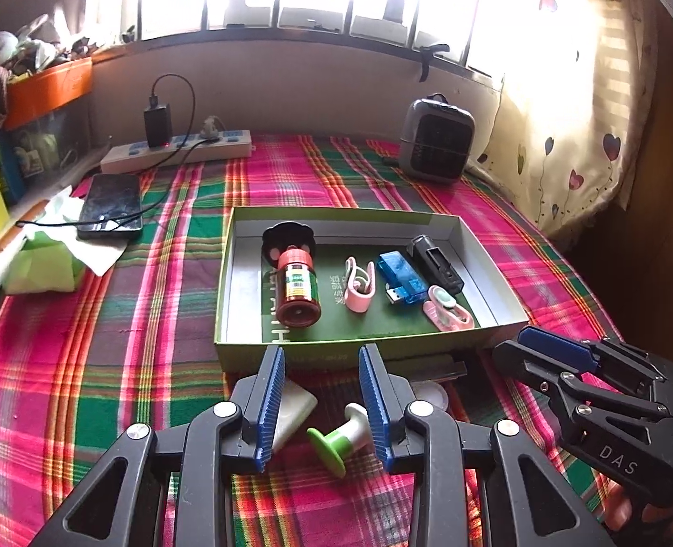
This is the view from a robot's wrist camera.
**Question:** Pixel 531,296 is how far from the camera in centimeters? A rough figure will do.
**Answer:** 29

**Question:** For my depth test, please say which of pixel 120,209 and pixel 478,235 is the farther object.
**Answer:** pixel 478,235

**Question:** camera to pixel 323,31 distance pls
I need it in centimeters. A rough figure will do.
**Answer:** 42

